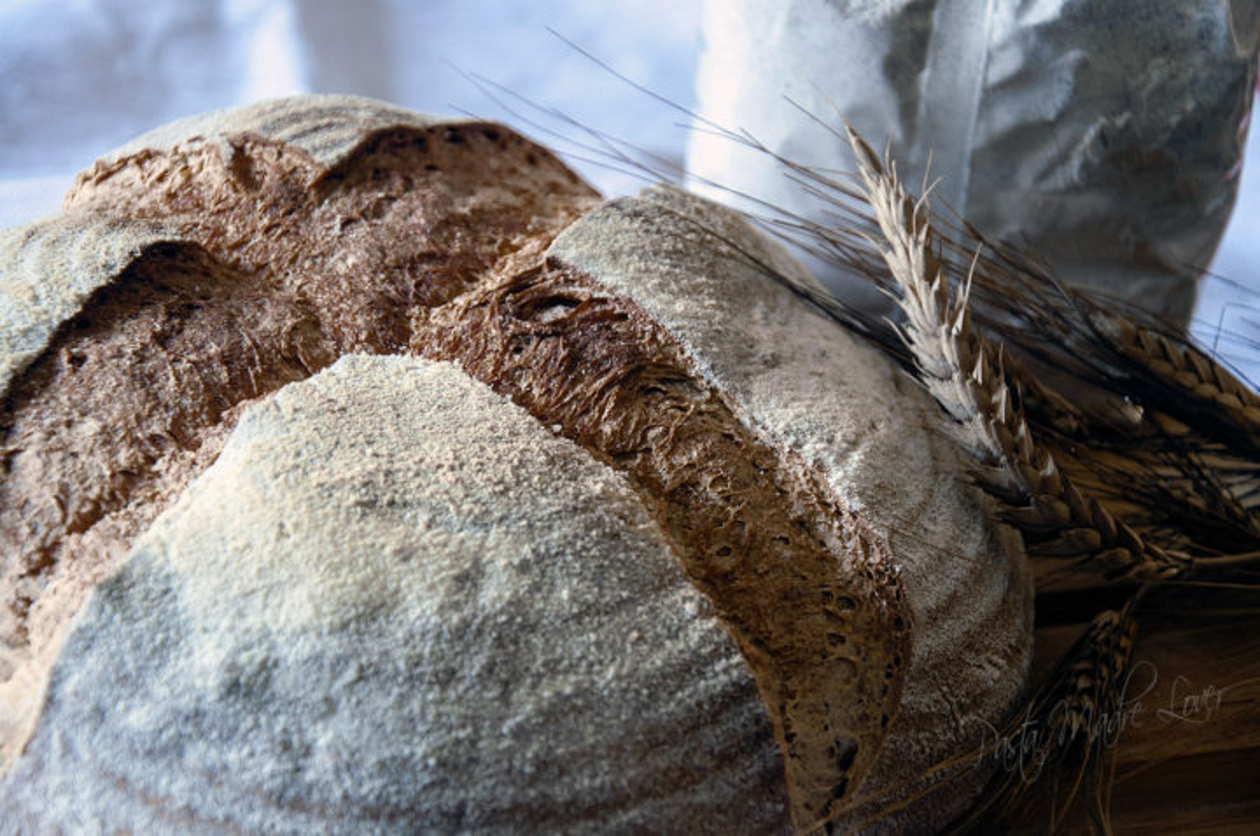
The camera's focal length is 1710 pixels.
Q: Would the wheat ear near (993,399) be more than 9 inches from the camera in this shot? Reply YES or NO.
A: YES
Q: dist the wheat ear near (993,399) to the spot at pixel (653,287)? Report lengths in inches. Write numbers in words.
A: Three inches
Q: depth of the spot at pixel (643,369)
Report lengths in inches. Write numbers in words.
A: Fourteen inches
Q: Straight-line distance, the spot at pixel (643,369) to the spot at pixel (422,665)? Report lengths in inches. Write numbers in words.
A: Three inches
